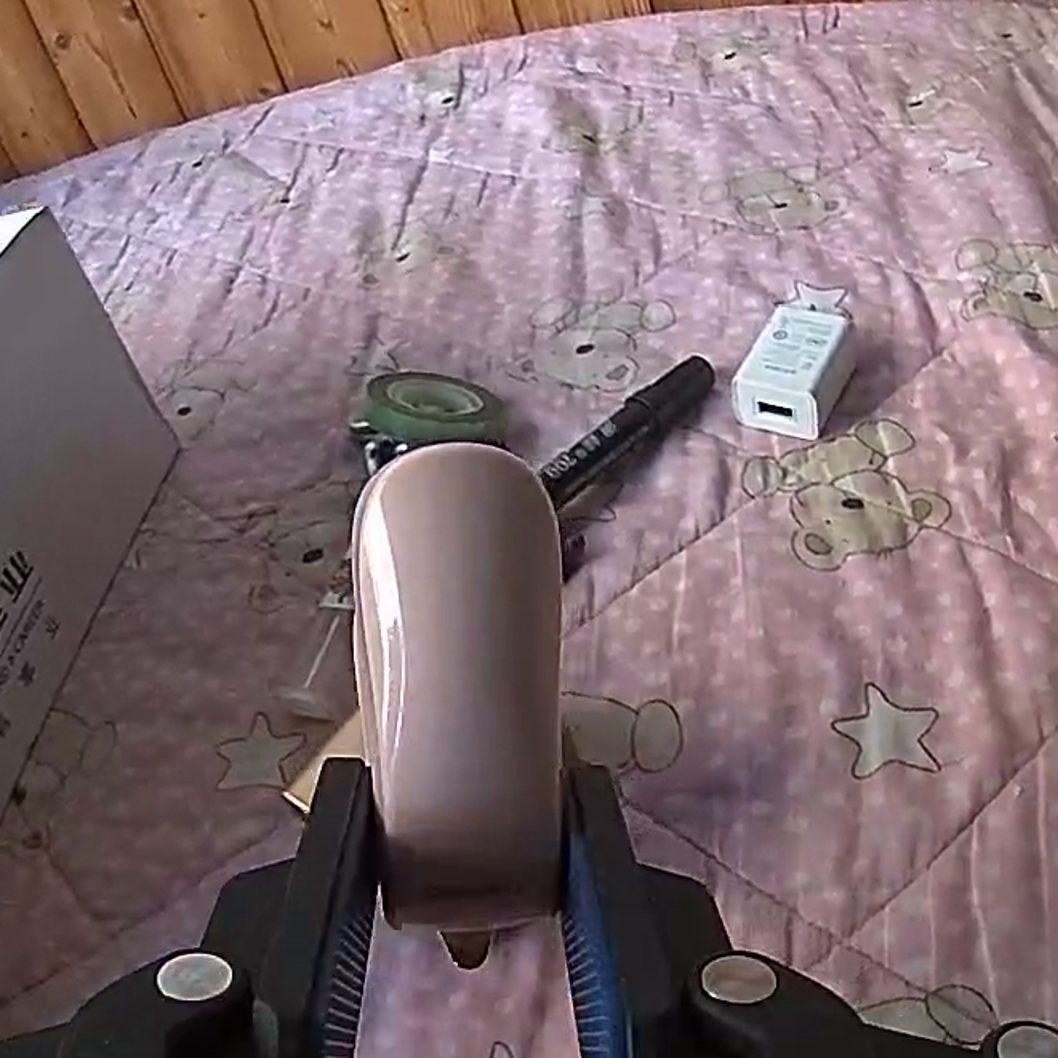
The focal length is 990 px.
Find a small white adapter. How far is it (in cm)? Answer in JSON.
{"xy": [786, 386], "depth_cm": 29.8}
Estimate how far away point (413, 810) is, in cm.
10.7
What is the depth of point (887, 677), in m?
0.24
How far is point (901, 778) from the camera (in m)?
0.22
